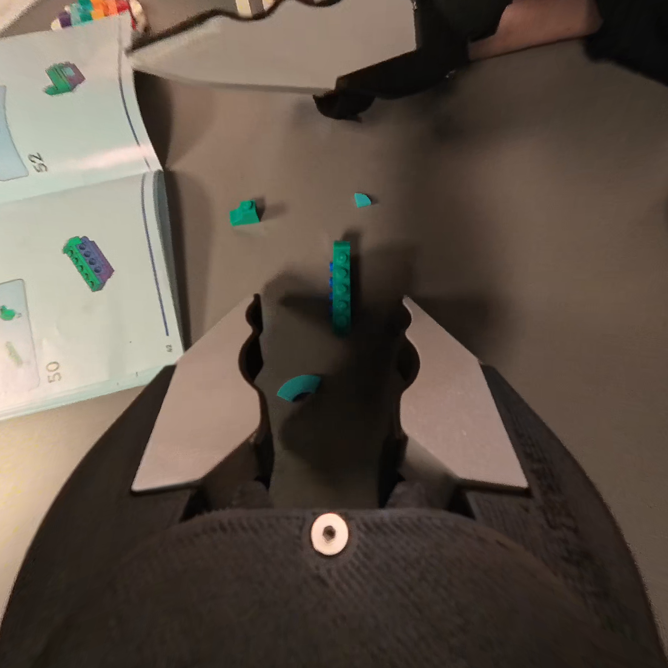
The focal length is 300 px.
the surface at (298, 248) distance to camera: 17 cm.
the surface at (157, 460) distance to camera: 7 cm.
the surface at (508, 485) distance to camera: 6 cm.
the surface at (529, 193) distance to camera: 17 cm.
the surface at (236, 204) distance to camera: 18 cm.
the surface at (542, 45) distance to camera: 21 cm.
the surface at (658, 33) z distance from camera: 18 cm.
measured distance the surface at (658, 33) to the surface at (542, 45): 6 cm.
